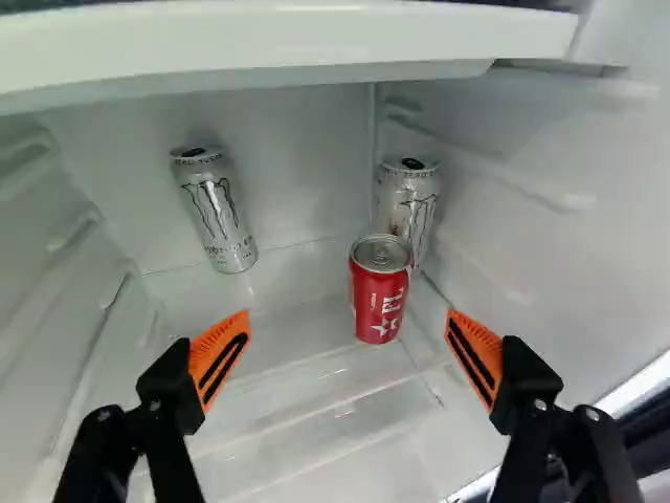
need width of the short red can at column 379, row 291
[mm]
47 millimetres.

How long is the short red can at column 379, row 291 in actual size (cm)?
10.8 centimetres.

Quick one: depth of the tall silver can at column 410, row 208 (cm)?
23.4 centimetres.

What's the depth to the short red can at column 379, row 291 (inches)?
8.1 inches.

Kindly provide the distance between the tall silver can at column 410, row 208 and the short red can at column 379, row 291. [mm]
87 millimetres.

